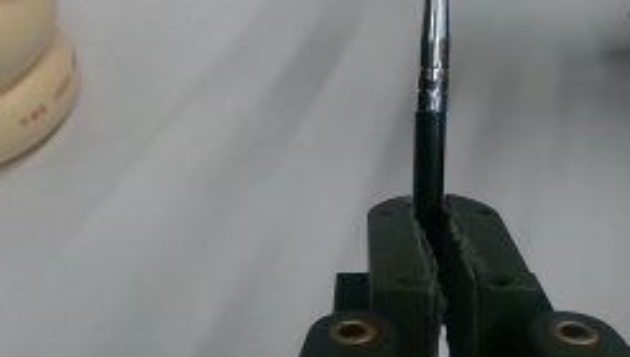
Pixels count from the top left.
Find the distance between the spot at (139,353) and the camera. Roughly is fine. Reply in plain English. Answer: Maybe 8 inches.
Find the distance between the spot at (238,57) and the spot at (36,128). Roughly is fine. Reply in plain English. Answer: 4 inches
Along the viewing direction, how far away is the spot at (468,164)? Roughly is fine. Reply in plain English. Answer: That's 10 inches.
